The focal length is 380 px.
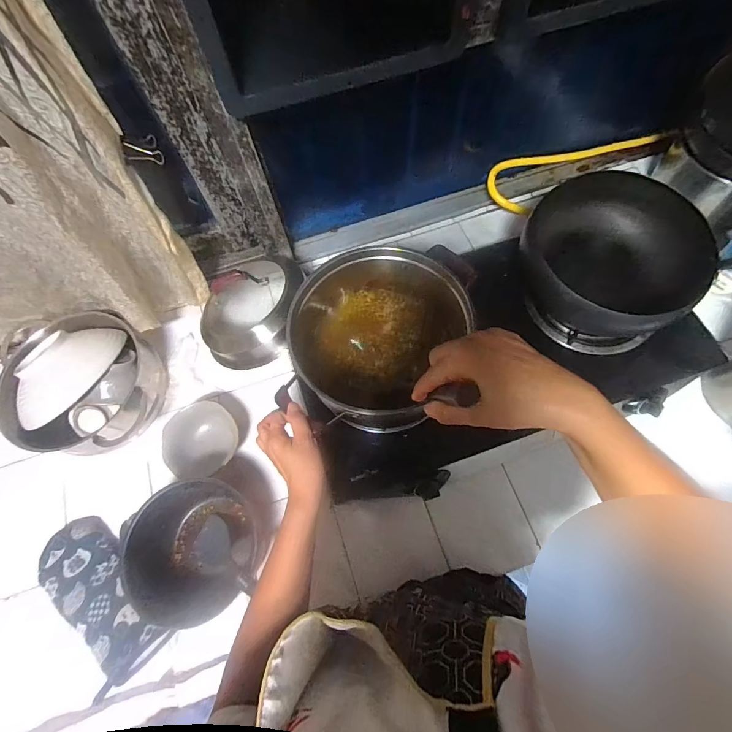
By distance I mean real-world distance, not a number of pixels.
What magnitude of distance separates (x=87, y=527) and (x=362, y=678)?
0.546 meters

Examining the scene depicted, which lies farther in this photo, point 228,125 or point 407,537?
point 407,537

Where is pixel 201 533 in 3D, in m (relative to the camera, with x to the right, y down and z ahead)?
(-0.275, 0.280, 0.635)

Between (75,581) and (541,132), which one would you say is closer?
(75,581)

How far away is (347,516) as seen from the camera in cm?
63.7

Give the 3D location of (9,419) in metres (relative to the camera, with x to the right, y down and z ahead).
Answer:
(-0.585, 0.088, 0.624)

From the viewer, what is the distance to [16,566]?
2.092ft

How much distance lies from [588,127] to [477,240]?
1.088 feet

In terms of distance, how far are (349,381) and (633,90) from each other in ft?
2.685

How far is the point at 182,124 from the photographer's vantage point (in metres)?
0.556

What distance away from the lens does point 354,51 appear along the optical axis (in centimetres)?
49.3

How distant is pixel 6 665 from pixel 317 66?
100.4cm

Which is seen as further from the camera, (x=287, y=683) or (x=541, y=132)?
(x=541, y=132)

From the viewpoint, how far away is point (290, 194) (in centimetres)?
74.3

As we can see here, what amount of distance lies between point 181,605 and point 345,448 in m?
0.344

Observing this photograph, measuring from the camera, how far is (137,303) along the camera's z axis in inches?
25.50

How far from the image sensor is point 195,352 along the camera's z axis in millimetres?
755

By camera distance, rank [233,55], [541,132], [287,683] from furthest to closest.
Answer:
[541,132], [233,55], [287,683]

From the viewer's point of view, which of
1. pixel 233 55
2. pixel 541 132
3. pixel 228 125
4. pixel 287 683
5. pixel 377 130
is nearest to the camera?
pixel 287 683

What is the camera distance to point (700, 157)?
707mm

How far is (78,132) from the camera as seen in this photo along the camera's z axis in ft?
1.446

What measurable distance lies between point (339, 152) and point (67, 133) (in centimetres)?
44.5

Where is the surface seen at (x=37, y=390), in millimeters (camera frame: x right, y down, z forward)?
(-544, 40, 630)
